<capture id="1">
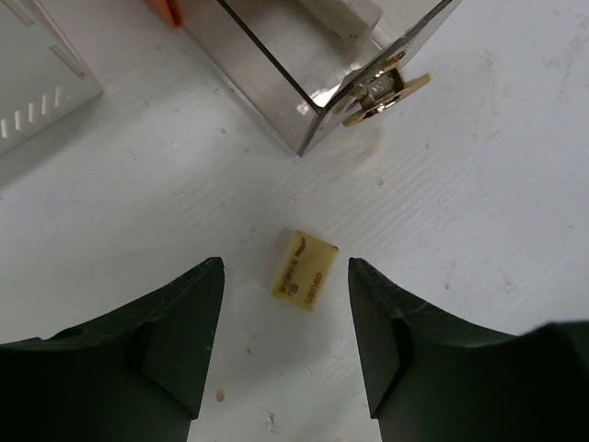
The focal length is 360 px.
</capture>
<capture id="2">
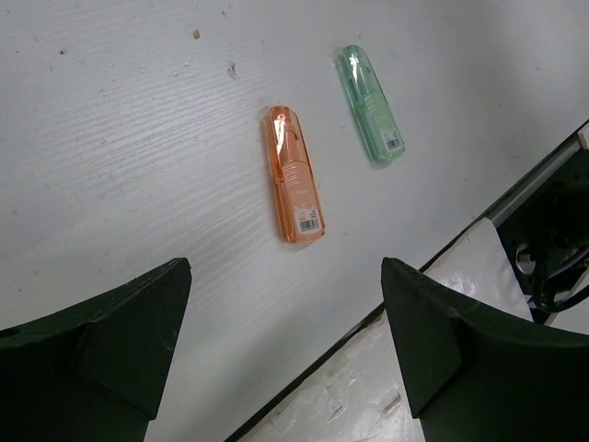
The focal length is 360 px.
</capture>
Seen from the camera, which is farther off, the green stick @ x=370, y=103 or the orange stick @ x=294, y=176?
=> Farther: the green stick
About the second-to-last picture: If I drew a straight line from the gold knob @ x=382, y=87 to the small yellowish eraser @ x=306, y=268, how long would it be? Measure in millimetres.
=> The distance is about 83 millimetres.
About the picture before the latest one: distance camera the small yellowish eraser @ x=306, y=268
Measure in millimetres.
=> About 163 millimetres.
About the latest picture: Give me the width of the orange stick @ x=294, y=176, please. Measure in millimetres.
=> Probably around 26 millimetres.
